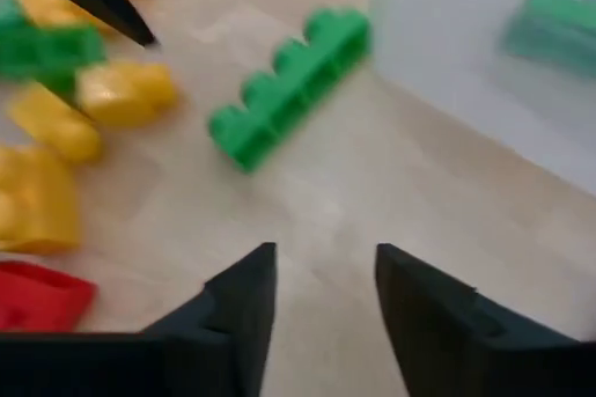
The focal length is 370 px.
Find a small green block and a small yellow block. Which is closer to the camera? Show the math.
Small green block: at (36, 53), depth ≈ 26.0 cm
Small yellow block: at (21, 215), depth ≈ 22.0 cm
Compare the depths: 22.0 < 26.0
Closer to the camera: small yellow block
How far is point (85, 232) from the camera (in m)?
0.258
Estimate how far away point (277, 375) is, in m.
0.222
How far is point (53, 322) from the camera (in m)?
0.217
